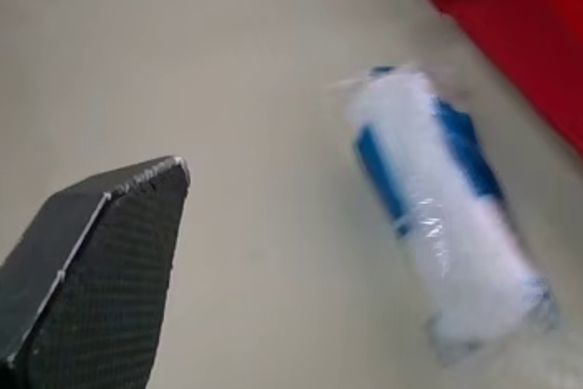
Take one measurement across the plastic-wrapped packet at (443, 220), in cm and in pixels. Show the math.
Actual size: about 10.1 cm
Endpoints: (371, 73), (512, 358)
Apparent size = sqrt((512 - 371)^2 + (358 - 73)^2) = 318 px
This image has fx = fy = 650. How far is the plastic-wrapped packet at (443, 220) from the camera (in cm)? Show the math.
Depth = focal length * actual size / apparent size = 650 * 10.1 / 318 = 20.6 cm
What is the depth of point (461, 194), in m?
0.197
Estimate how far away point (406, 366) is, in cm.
18.9
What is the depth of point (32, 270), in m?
0.064
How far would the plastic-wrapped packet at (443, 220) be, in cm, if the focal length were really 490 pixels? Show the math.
Depth = focal length * actual size / apparent size = 490 * 10.1 / 318 = 15.6 cm
